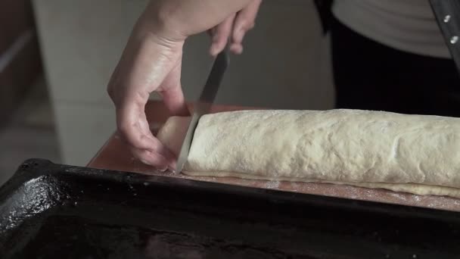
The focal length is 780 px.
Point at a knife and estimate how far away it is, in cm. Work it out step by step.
Position in the image: (203, 104)
Edges: (175, 172), (225, 48)
Size in the image = √((225 − 175)² + (172 − 48)²) = 134 px
True size ≈ 15.0 cm
Depth = focal length × true size / size in the image = 780 × 15.0 / 134 = 87.3 cm
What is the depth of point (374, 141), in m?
0.779
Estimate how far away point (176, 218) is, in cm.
71.8
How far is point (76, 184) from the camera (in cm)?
72.9
